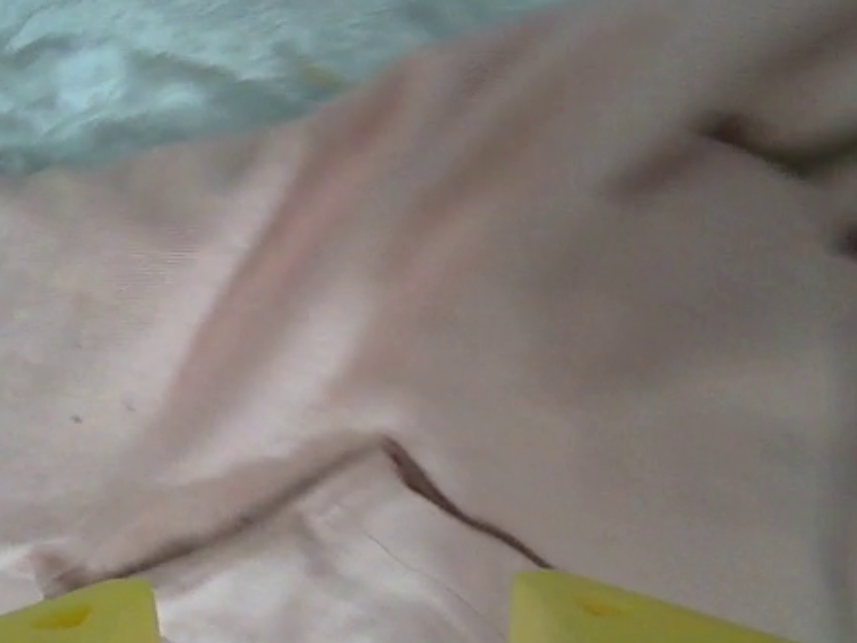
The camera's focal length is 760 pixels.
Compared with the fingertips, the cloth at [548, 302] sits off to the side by 0.047 meters right.
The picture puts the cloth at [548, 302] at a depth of 0.162 meters.
